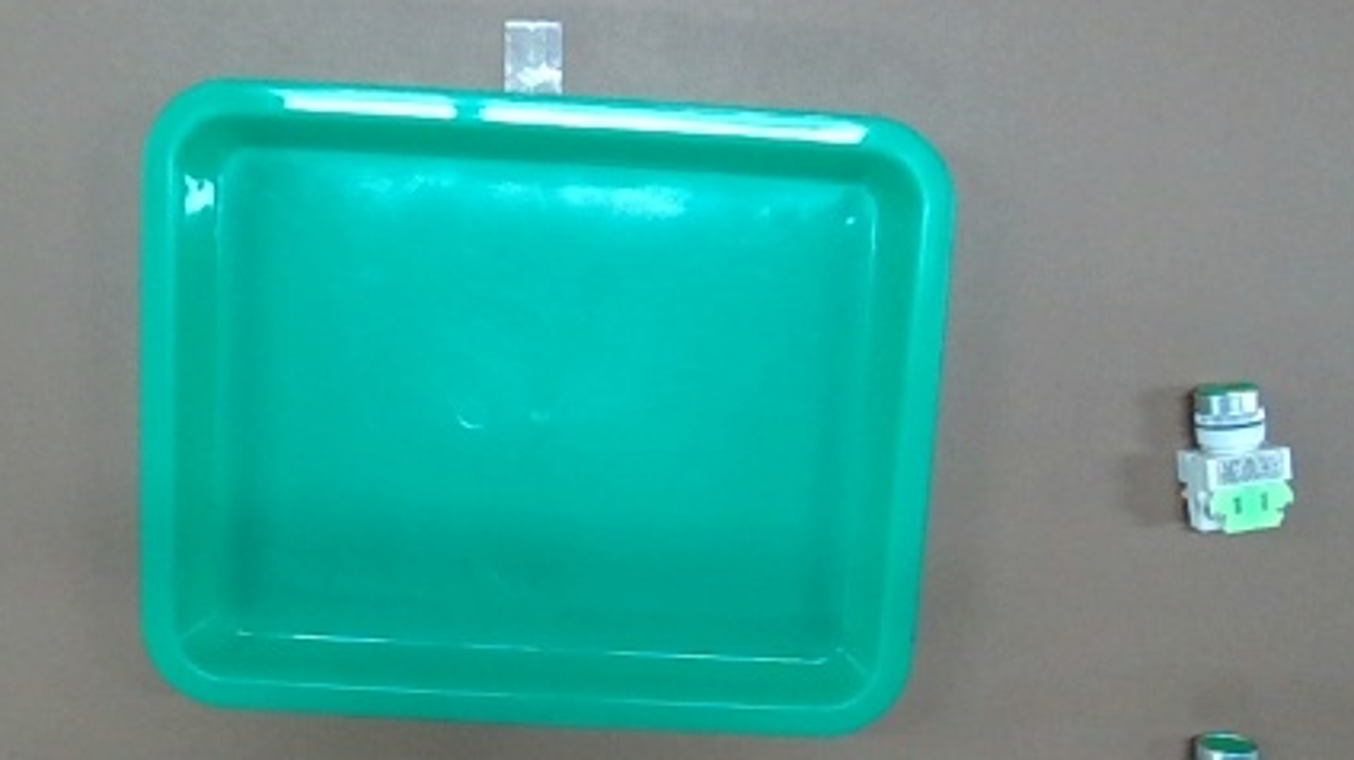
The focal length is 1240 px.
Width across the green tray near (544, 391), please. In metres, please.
0.331 m.
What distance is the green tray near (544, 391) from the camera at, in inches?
21.4 in.
